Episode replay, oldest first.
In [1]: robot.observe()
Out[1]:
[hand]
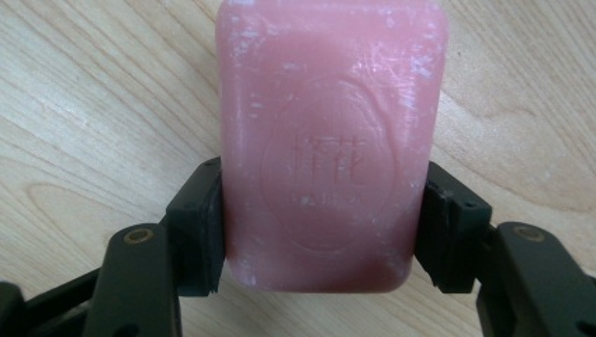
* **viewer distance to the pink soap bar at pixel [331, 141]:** 67 millimeters.
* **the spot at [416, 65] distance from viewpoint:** 63 millimeters.
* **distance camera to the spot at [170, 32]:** 89 millimeters.
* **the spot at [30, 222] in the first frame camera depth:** 106 millimeters.
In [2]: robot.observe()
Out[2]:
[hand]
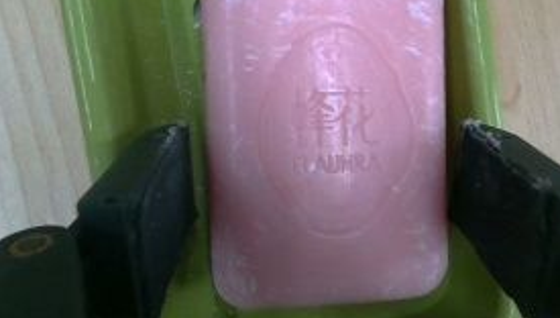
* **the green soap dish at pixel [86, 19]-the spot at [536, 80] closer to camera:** The green soap dish at pixel [86, 19].
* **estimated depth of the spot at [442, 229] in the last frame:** 78 millimeters.
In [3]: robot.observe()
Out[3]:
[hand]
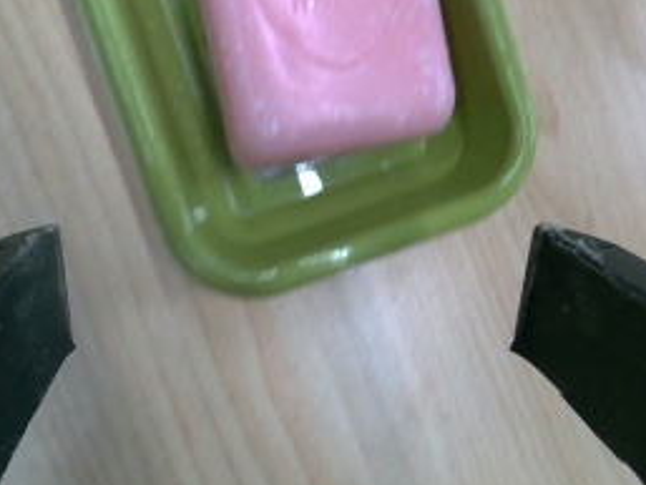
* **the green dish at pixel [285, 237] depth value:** 125 millimeters.
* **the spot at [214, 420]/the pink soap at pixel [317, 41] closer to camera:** The pink soap at pixel [317, 41].
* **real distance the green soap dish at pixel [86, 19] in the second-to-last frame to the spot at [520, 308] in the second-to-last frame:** 92 millimeters.
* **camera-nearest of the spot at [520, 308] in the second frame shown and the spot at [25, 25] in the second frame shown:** The spot at [520, 308] in the second frame shown.
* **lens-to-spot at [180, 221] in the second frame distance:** 78 millimeters.
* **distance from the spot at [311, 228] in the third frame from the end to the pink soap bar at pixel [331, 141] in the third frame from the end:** 22 millimeters.
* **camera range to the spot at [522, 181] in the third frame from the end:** 102 millimeters.
